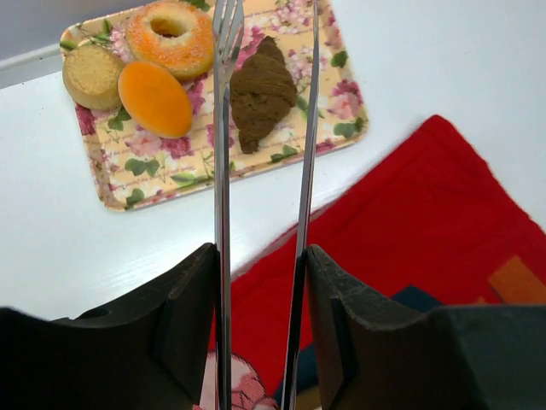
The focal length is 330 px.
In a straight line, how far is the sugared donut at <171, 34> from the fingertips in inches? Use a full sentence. Distance from the claw tips to the sugared donut at <171, 34> is estimated at 11.7 inches.
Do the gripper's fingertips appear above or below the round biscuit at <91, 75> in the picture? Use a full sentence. The gripper's fingertips appear below the round biscuit at <91, 75> in the picture.
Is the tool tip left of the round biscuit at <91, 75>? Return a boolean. False
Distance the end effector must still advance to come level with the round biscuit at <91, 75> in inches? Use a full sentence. The fingertips would come level with the round biscuit at <91, 75> after a forward move of 8.9 inches.
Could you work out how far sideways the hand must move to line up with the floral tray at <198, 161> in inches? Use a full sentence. The lateral move that lines the hand up with the floral tray at <198, 161> is 3.0 inches left.
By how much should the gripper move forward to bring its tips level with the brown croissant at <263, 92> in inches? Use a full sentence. Depth-wise, along the approach, the brown croissant at <263, 92> lies in front of the fingers by 8.1 inches.
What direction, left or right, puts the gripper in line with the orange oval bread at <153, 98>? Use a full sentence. The lateral correction needed for the orange oval bread at <153, 98> is to the left.
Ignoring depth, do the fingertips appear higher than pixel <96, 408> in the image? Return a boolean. True.
